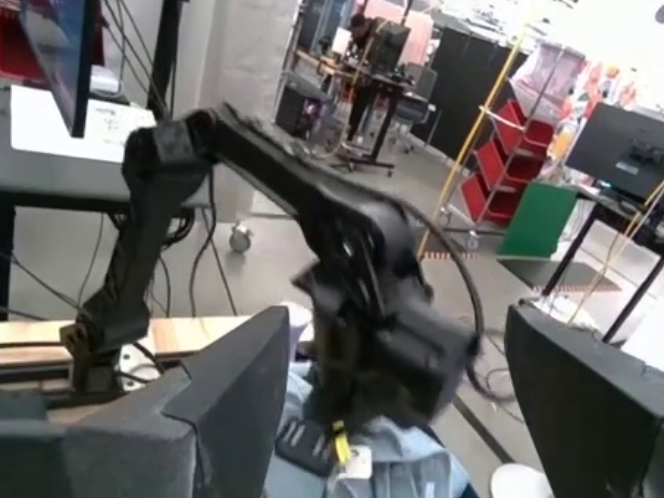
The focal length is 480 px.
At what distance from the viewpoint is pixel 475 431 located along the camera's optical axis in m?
2.13

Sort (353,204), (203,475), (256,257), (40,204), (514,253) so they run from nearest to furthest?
(203,475) < (353,204) < (40,204) < (256,257) < (514,253)

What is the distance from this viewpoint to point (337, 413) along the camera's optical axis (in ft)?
1.35

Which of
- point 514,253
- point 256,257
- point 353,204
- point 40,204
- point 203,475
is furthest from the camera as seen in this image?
point 514,253

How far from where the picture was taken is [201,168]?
486 millimetres

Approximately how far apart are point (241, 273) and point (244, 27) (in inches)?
48.35

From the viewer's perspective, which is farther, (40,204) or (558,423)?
(40,204)

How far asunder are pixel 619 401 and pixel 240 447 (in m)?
0.06

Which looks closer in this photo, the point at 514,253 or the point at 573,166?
the point at 573,166

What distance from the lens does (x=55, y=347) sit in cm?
73.0

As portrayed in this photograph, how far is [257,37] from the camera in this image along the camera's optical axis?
204.5 cm

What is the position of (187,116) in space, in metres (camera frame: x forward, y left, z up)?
(0.461, 0.139, 0.127)

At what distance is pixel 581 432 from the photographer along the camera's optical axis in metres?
0.07

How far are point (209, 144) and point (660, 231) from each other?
287.1 centimetres

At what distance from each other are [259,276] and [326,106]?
276.7cm

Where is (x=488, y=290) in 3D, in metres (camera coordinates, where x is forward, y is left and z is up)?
(3.429, -1.149, -0.301)

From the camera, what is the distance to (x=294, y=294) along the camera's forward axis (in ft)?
8.49

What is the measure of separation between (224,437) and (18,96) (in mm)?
1253

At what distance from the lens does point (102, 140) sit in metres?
1.03

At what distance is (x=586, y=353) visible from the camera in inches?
2.99

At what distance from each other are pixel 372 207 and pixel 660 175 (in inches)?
111.11

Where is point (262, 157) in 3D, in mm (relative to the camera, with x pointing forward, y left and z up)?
(416, 60, 80)

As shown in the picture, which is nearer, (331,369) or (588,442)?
(588,442)
